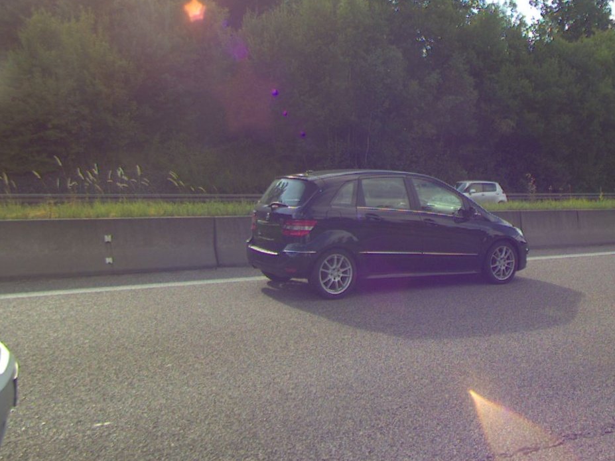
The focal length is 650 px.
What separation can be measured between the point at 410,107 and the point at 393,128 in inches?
88.6

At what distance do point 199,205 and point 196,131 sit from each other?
3104 cm

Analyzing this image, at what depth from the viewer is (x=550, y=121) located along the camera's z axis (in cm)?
4225

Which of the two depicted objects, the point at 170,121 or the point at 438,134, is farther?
the point at 438,134

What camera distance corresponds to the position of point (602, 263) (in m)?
11.1

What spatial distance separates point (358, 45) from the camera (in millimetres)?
36943

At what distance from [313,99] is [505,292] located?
2853 cm

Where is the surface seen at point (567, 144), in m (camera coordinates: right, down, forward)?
(19.83, -6.31, 48.73)

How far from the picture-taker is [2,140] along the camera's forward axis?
30.2 metres

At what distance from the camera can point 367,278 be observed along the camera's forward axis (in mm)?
9280

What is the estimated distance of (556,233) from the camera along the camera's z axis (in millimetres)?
14590

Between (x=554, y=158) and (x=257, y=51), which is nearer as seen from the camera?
(x=257, y=51)

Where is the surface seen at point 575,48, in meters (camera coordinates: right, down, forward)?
(19.29, -12.54, 45.45)

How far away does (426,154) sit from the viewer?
40.0 m

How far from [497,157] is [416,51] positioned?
10.2 m

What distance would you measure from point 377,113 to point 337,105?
16.2 feet

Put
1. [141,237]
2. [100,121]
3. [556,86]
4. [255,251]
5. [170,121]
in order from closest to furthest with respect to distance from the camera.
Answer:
[255,251]
[141,237]
[100,121]
[170,121]
[556,86]

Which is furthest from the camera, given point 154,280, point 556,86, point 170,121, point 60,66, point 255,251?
point 556,86

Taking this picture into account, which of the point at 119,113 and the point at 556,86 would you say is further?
the point at 556,86

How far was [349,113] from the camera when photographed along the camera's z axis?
3548cm

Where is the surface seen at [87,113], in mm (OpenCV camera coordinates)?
(-10837, -5528, 32230)

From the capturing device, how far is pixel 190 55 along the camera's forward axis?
35677mm

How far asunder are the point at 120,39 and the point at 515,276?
2981 centimetres
